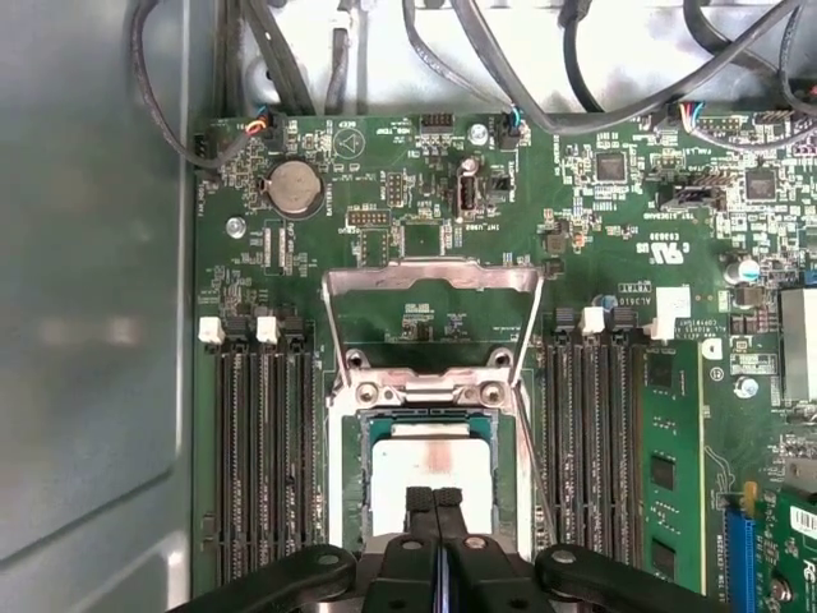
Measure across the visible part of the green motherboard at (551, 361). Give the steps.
Actual span ~ 22.7 cm
Opposite edges: (195, 360), (787, 363)
Span in the image = sqrt((787 - 195)**2 + (363 - 360)**2) = 592 px
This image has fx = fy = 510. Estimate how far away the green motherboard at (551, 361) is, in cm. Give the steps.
Depth = focal length * actual span / span in the image = 510 * 22.7 / 592 = 19.6 cm
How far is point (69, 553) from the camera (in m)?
0.128
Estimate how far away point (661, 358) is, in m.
0.173
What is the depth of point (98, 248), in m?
0.141
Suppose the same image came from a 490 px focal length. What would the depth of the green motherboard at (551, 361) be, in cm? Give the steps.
Depth = focal length * actual span / span in the image = 490 * 22.7 / 592 = 18.8 cm
